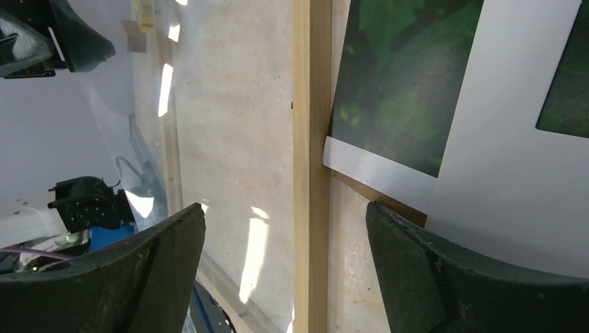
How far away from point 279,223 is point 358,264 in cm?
7.9

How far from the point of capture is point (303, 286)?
18.5 centimetres

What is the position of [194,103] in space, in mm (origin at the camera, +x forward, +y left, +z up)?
(352, 118, 76)

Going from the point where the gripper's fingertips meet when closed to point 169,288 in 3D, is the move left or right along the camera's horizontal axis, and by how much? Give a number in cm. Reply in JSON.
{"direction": "left", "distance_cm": 3.9}

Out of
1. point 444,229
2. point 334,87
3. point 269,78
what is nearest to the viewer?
point 444,229

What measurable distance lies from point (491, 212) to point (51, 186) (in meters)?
0.916

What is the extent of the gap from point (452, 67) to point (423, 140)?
0.096 ft

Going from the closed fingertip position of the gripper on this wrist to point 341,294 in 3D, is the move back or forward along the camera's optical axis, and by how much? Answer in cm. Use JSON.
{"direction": "forward", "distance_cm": 2.9}

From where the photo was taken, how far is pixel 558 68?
86 millimetres

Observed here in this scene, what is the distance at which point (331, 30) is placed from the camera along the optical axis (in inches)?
6.18

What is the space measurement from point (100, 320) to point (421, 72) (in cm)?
13.1

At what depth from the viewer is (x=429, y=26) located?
0.115 meters

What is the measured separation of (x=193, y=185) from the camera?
1.283ft

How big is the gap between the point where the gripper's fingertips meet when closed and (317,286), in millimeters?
65

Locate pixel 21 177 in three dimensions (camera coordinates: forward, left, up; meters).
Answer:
(0.686, 0.634, -0.020)

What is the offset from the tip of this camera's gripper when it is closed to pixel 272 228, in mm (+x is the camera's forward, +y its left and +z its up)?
(86, 13, -27)

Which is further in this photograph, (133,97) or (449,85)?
(133,97)

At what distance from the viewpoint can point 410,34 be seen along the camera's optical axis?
12.2 cm

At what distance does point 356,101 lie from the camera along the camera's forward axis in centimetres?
14.9

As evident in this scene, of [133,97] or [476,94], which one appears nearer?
[476,94]

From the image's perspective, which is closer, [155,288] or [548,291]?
[548,291]

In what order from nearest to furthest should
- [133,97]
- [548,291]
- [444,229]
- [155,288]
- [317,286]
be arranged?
[548,291] → [155,288] → [444,229] → [317,286] → [133,97]

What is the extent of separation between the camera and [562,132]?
8.7 cm

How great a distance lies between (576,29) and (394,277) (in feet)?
0.309

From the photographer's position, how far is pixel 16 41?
0.267 m

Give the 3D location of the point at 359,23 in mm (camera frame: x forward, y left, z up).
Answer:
(142, -31, 69)

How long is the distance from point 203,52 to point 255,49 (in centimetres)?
11.1
